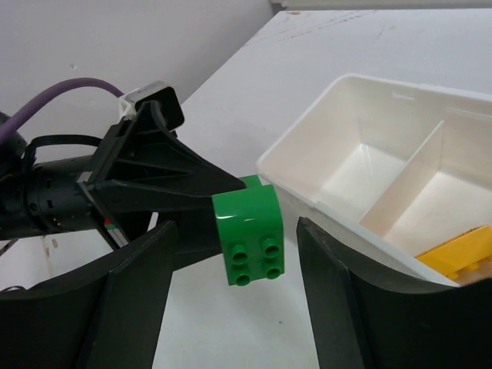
Euclidean distance, fingertips → the yellow lego?
A. 15.0 in
B. 6.9 in
C. 32.7 in
Answer: B. 6.9 in
Exercise: find the lateral displacement from the fingertips to the small green square plastic brick at [248, 217]. (in inches)
Answer: Right: 0.2 in
